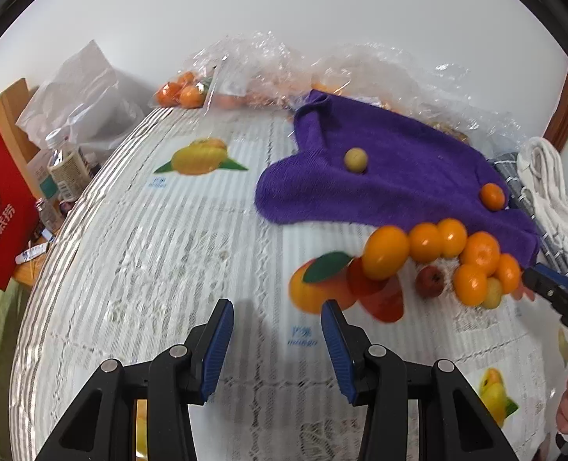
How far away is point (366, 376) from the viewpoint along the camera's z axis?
0.217 feet

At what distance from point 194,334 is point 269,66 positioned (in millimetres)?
331

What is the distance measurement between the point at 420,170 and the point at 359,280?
0.641 feet

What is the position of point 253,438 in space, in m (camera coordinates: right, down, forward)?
(-0.015, 0.104, 0.086)

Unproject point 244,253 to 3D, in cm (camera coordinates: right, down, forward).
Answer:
(-2.6, 1.5, 15.6)

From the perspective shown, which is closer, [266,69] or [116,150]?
[116,150]

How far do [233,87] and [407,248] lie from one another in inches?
10.98

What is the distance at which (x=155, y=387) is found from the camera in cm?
5.2

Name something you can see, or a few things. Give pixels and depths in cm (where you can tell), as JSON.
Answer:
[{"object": "tablecloth", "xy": [157, 247], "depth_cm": 14.9}, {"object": "purple towel", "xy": [410, 181], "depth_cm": 23.8}, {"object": "yellow-green fruit", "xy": [355, 160], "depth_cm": 21.3}, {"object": "mandarin", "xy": [492, 196]}]

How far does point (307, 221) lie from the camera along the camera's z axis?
0.594 ft

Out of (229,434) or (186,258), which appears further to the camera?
(186,258)

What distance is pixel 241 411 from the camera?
0.311 ft

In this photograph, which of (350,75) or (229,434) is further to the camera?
(350,75)

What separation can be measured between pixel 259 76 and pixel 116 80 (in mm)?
258

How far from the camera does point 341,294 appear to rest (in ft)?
0.481

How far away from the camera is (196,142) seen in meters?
0.232

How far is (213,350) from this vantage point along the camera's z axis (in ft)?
0.251

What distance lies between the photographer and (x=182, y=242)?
0.154m
